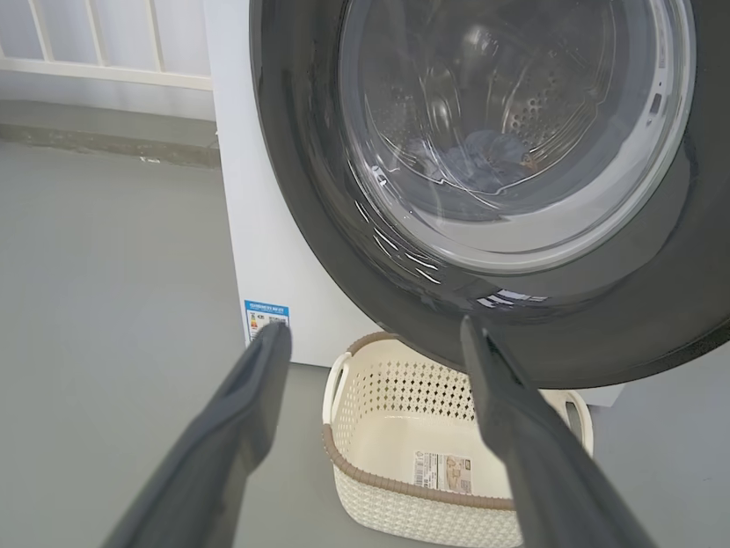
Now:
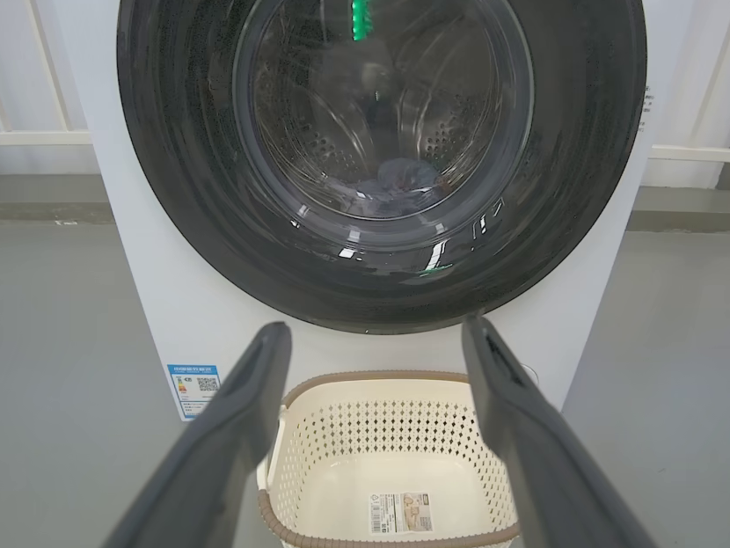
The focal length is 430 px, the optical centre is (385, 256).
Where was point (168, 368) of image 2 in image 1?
[244, 304]
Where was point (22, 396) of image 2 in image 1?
[107, 312]
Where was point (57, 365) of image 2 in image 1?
[139, 289]
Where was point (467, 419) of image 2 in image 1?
hidden
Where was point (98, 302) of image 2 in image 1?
[176, 237]
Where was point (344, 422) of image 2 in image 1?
[399, 379]
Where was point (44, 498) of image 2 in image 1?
[124, 404]
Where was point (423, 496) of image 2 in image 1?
[465, 461]
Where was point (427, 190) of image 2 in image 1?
[512, 166]
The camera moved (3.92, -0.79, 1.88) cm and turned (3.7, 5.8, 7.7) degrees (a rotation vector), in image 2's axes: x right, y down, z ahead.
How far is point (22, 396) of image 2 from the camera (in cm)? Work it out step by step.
Same point in image 1: (107, 312)
Lens distortion: too large to triangulate
Estimated depth ≈ 67.6 cm
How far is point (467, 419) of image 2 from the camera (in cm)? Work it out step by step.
Same point in image 1: hidden, so can't triangulate
Estimated depth ≈ 56.2 cm
